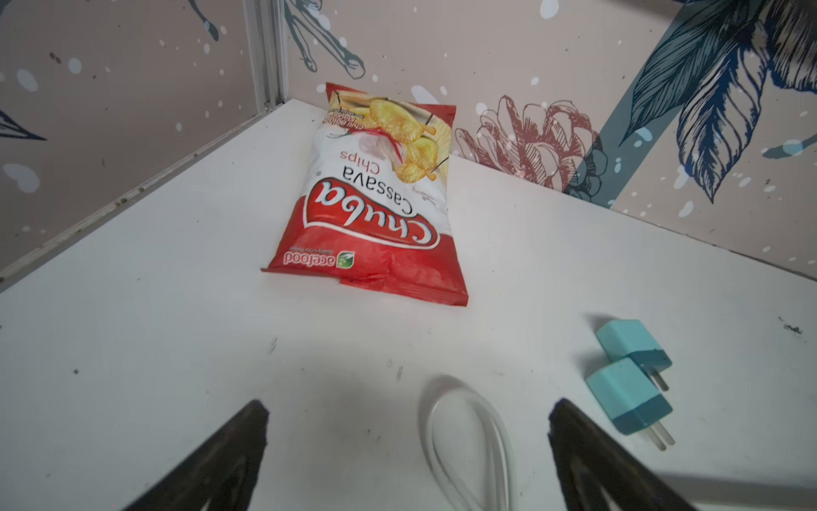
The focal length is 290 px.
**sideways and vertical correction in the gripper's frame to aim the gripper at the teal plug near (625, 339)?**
205 millimeters to the right, 101 millimeters down

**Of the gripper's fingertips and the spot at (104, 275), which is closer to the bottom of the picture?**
the gripper's fingertips

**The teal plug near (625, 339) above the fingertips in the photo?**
yes

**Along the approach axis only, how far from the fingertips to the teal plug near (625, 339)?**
138 millimeters

